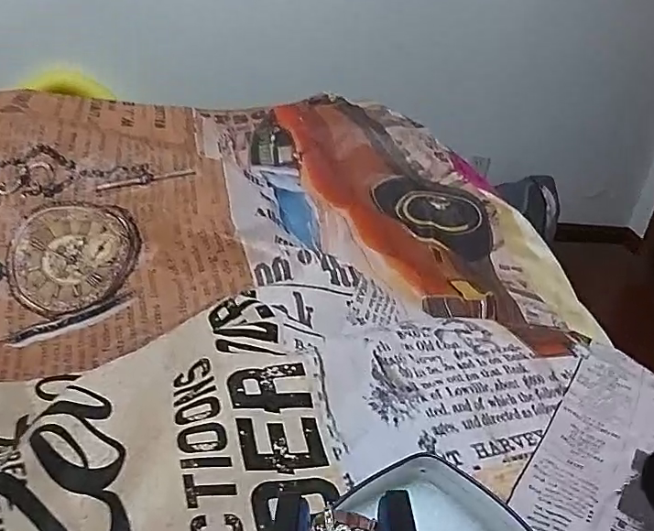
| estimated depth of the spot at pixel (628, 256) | 2.042 meters. |
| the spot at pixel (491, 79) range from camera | 1.577 meters. |
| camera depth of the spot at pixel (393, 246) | 0.621 meters. |
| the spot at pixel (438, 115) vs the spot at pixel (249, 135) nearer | The spot at pixel (249, 135). |
